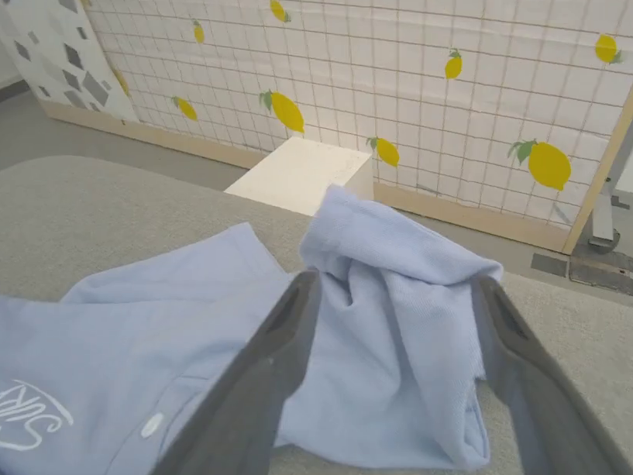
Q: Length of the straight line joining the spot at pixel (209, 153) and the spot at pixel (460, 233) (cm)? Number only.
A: 75.6
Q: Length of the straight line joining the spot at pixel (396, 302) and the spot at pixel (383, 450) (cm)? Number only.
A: 8.0
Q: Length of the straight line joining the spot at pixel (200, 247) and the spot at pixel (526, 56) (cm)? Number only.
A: 57.6
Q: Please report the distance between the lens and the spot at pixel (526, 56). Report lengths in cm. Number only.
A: 57.5
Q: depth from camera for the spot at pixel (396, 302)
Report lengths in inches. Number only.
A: 7.7
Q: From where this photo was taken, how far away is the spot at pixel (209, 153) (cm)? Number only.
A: 118.3
